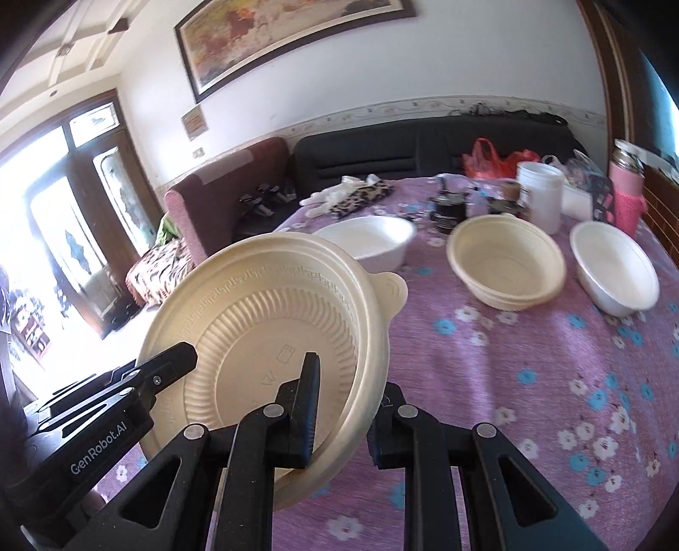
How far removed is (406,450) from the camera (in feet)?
0.208

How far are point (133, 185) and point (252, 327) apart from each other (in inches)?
134.63

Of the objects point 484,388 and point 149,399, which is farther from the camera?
point 484,388

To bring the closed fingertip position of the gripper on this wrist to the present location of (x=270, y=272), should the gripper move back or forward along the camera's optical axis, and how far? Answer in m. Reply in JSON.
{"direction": "forward", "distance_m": 0.024}

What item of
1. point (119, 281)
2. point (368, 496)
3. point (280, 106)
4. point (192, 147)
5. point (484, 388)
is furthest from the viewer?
point (119, 281)

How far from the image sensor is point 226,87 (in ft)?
4.888

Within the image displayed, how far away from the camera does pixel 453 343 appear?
0.239 m

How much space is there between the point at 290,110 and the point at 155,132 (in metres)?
1.800

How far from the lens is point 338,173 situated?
57.28 inches

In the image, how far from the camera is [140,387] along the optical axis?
3.45 inches

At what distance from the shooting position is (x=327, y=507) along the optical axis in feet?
0.489

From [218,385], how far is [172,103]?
2.900 metres

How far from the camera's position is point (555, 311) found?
0.714ft

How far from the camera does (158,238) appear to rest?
2.286 metres

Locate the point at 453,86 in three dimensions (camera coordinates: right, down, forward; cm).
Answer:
(69.8, -122.6, 106.6)

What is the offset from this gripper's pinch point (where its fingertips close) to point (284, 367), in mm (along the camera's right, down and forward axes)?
(-30, 7, 15)

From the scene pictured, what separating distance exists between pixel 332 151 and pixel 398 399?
5.281 feet

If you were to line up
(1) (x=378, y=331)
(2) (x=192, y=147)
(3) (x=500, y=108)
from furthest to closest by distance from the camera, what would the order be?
(2) (x=192, y=147) > (3) (x=500, y=108) > (1) (x=378, y=331)

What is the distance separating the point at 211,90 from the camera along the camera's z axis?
152.3cm

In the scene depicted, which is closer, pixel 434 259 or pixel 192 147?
pixel 434 259

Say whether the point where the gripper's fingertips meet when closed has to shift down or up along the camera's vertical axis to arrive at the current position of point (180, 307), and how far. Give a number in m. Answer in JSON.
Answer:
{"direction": "up", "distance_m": 0.027}

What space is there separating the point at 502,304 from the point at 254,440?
0.248m

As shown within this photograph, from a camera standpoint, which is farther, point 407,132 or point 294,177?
point 294,177

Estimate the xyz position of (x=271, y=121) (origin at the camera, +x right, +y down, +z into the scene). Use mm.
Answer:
(-488, -1310, 1631)

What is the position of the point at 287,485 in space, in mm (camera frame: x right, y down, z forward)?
(-15, 59, 63)

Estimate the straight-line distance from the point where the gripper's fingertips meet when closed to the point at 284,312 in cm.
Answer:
4.9

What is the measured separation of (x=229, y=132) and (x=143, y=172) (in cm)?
156.1
